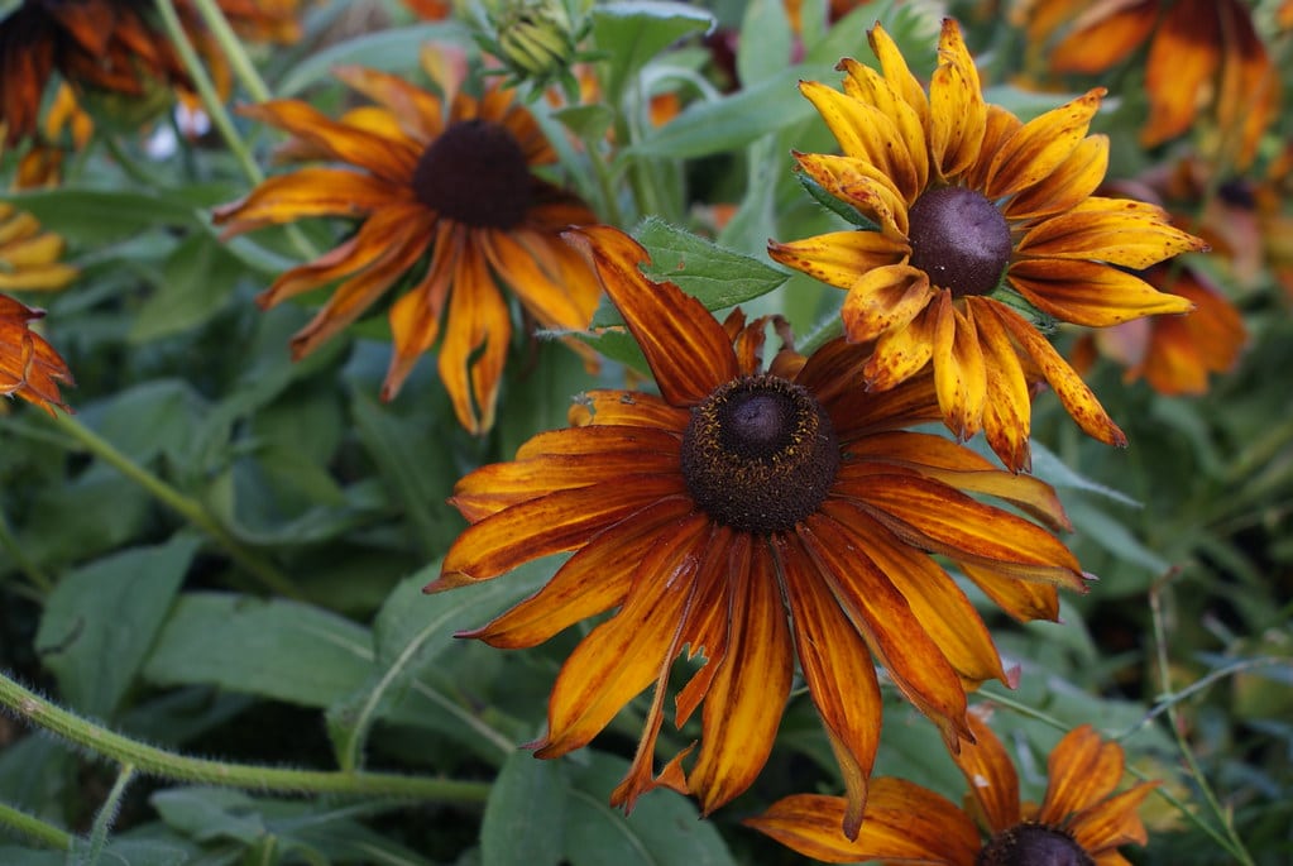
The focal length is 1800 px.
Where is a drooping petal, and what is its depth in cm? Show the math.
Position in the image: (834, 674)
Endpoints: (795, 539), (855, 836)
Size in the image = sqrt((855 - 795)**2 + (836 - 539)**2) = 303 px
Real size ~ 3.9 cm
Distance from the camera = focal length * real size / size in the image = 1800 * 3.9 / 303 = 23.2 cm
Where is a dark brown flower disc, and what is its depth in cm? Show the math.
Position in the image: (760, 454)
Endpoints: (728, 525), (790, 382)
Size in the image = sqrt((790 - 728)**2 + (525 - 382)**2) = 156 px
Real size ~ 2.1 cm
Distance from the camera = focal length * real size / size in the image = 1800 * 2.1 / 156 = 24.2 cm
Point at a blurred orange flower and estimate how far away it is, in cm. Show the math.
Position in the image: (427, 226)
Endpoints: (267, 103), (589, 358)
Size in the image = sqrt((589 - 267)**2 + (358 - 103)**2) = 411 px
Real size ~ 7.2 cm
Distance from the camera = focal length * real size / size in the image = 1800 * 7.2 / 411 = 31.5 cm
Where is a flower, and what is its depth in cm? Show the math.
Position in the image: (752, 546)
Endpoints: (458, 484), (1053, 609)
Size in the image = sqrt((1053 - 458)**2 + (609 - 484)**2) = 608 px
Real size ~ 8.1 cm
Distance from the camera = focal length * real size / size in the image = 1800 * 8.1 / 608 = 24.0 cm
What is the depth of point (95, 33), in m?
0.349
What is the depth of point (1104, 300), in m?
0.229
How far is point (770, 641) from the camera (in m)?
0.238
